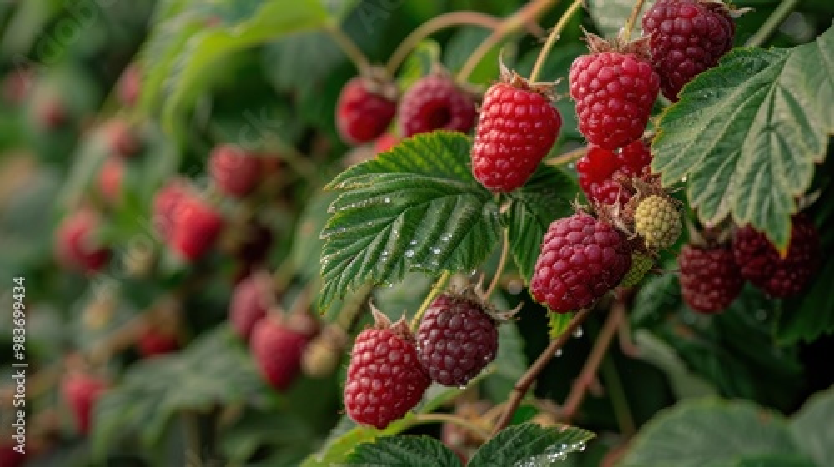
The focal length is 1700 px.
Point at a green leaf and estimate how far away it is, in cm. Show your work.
Position in the image: (407, 215)
Edge pixels: (322, 262), (476, 180)
Apparent size = √((476 − 322)² + (262 − 180)²) = 174 px
Physical size ≈ 3.5 cm
Depth = focal length × physical size / apparent size = 1700 × 3.5 / 174 = 34.2 cm
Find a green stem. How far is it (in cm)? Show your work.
Position in the image: (436, 27)
Edge pixels: (386, 65), (491, 15)
Apparent size = √((491 − 386)² + (65 − 15)²) = 116 px
Physical size ≈ 3.2 cm
Depth = focal length × physical size / apparent size = 1700 × 3.2 / 116 = 46.9 cm
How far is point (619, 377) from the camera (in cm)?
48.2
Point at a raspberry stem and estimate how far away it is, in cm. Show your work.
Position in the image: (537, 371)
Edge pixels: (492, 434), (584, 309)
Apparent size = √((584 − 492)² + (434 − 309)²) = 155 px
Physical size ≈ 3.2 cm
Depth = focal length × physical size / apparent size = 1700 × 3.2 / 155 = 35.1 cm
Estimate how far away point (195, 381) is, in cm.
57.8
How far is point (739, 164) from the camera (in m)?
0.303
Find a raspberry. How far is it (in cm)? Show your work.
Position in the image: (512, 134)
Edge pixels: (494, 190), (529, 85)
Apparent size = √((529 − 494)² + (190 − 85)²) = 111 px
Physical size ≈ 2.2 cm
Depth = focal length × physical size / apparent size = 1700 × 2.2 / 111 = 33.7 cm
